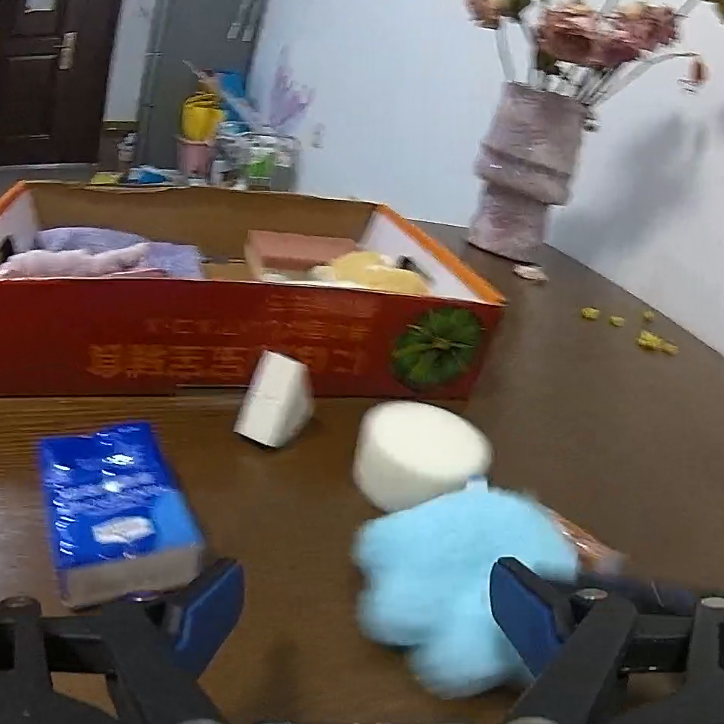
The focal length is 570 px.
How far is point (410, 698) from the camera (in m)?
0.18
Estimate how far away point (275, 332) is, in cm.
29.5
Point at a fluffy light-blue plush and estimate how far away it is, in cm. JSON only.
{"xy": [448, 576], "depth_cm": 19.7}
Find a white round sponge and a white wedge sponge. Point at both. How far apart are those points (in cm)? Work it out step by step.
White round sponge: at (421, 454), depth ≈ 25.7 cm
White wedge sponge: at (276, 404), depth ≈ 27.5 cm
Gap in the image plane ≈ 7.2 cm
Depth gap = 27.5 - 25.7 = 1.8 cm
Straight-line distance = √(gap in the image plane² + depth gap²) = √(7.2² + 1.8²) = 7.4 cm
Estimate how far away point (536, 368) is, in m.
0.45
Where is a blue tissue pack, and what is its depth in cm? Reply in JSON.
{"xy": [116, 507], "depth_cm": 19.1}
